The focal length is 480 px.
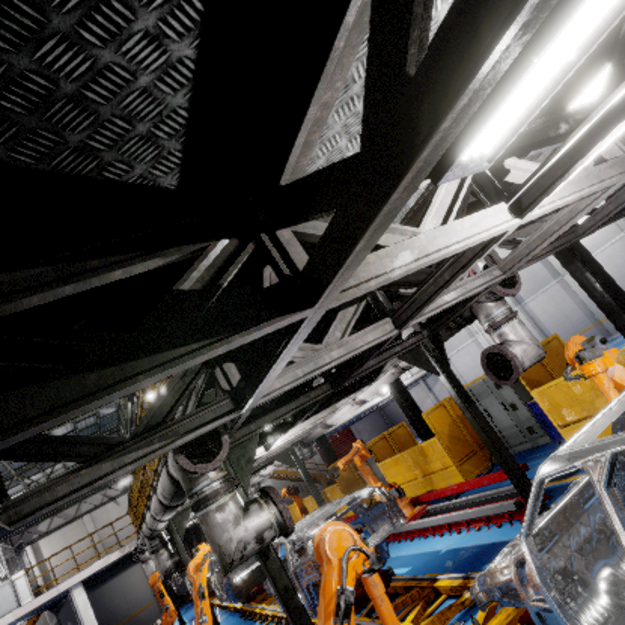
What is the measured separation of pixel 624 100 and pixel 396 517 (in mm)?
7305

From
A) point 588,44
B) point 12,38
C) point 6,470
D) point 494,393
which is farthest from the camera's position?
point 6,470

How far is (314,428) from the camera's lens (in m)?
12.8

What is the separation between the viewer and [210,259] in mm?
2674

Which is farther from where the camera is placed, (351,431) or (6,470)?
(351,431)

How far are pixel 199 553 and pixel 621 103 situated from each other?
397 inches

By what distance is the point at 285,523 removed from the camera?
5.26 meters

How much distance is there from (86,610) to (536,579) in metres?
25.4

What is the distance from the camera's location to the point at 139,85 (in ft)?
5.89

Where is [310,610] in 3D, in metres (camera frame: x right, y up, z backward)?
(-0.05, -5.24, -8.71)

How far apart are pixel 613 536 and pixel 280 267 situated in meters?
4.27

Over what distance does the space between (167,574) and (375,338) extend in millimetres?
10495

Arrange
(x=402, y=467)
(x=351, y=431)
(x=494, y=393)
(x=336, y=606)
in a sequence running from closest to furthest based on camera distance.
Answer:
(x=336, y=606)
(x=494, y=393)
(x=402, y=467)
(x=351, y=431)

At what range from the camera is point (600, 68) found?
322 cm

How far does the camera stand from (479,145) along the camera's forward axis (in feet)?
10.8

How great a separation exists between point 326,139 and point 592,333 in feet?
93.8

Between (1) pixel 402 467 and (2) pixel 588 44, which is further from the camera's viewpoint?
(1) pixel 402 467

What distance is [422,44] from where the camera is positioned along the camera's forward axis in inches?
66.7

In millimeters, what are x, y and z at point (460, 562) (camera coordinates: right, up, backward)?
(2552, -4344, -8677)

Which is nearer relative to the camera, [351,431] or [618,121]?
[618,121]

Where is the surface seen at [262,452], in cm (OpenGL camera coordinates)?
(-108, -297, -1037)

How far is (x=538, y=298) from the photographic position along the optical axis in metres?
28.8

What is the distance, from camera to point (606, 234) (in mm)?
24504
